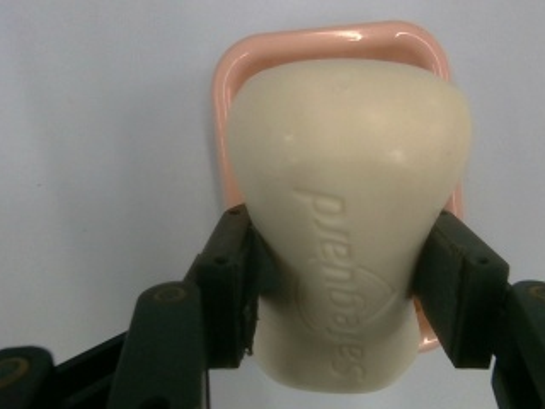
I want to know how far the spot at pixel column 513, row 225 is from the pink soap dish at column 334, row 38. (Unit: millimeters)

121 mm

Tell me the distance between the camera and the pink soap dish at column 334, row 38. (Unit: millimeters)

147 mm

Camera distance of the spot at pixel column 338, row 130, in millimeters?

71 mm

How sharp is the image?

It is a little soft and grainy, but the main shapes are easy to make out.

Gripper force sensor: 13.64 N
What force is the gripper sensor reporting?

The gripper force sensor reports 13.64 N.

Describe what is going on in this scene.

A black two-fingered gripper has its fingers on either side of a cream-coloured bar of Safeguard soap. Below the soap is a shallow pink dish with rounded corners, resting on a plain pale surface.

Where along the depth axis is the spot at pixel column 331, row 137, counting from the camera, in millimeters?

71 mm

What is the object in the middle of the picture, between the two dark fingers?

A bar of soap

